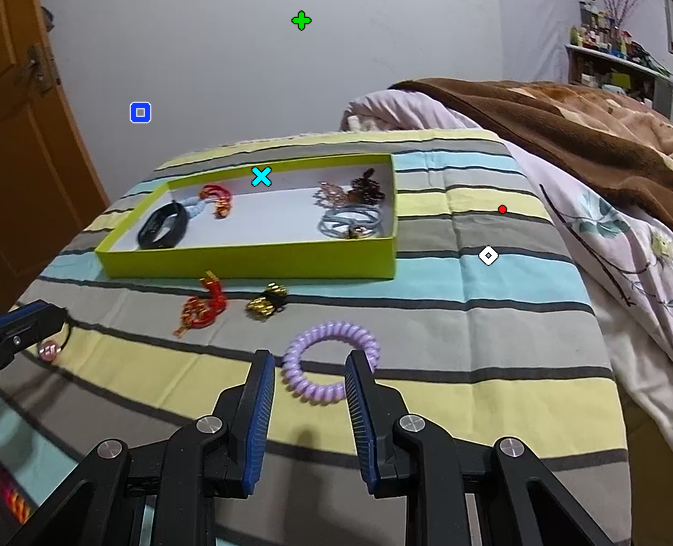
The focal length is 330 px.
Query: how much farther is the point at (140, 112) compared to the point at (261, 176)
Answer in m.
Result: 0.741 m
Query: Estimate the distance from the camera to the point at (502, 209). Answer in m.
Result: 0.268 m
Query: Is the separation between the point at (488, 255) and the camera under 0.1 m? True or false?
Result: false
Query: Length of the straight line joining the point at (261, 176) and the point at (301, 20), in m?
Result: 1.165 m
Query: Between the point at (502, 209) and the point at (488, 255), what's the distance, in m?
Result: 0.069 m
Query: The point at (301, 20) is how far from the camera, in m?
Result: 1.064 m
